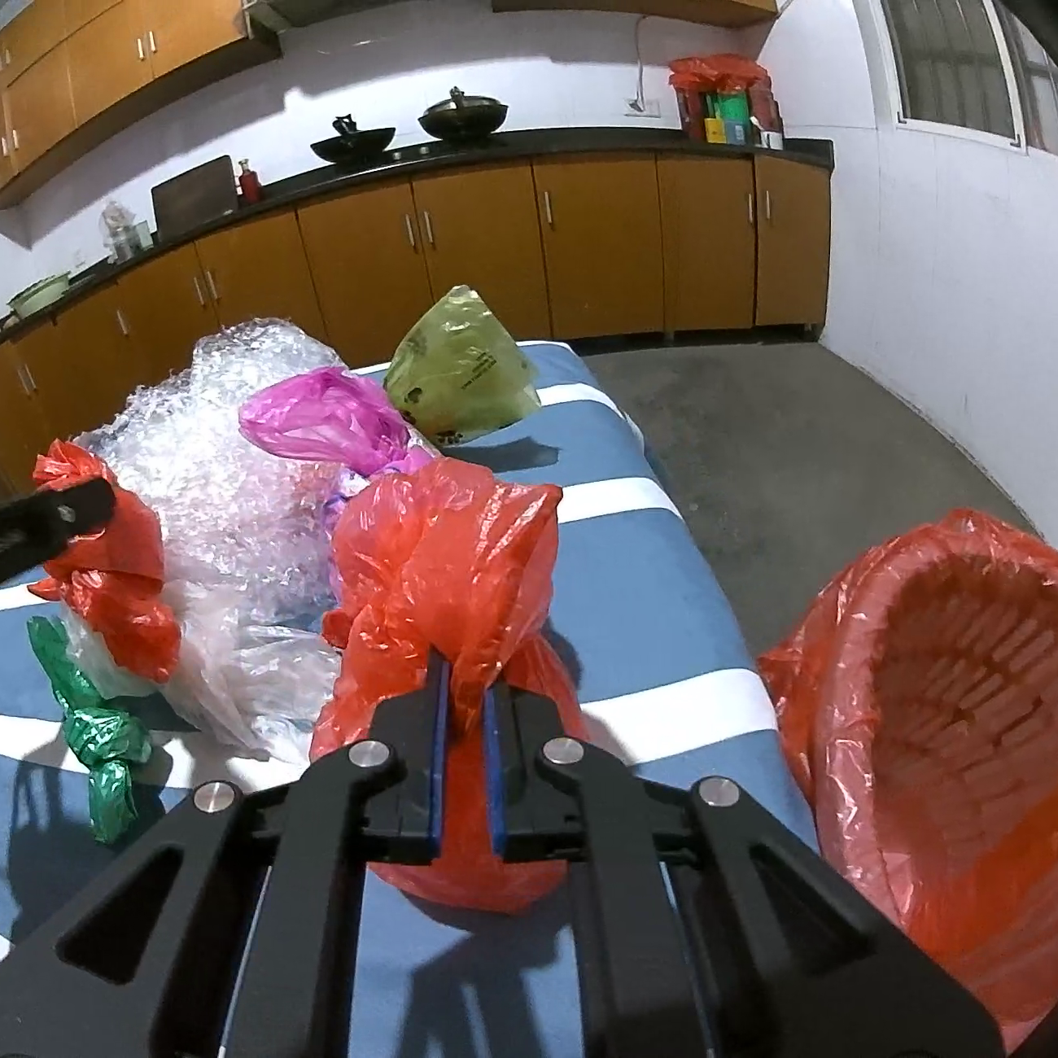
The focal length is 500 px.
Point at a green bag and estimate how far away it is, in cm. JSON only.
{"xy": [459, 380], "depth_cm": 26.7}
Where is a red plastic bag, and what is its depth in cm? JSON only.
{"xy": [107, 578], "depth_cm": 15.2}
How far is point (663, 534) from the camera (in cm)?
22.7
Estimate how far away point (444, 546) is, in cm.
11.8
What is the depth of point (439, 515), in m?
0.126
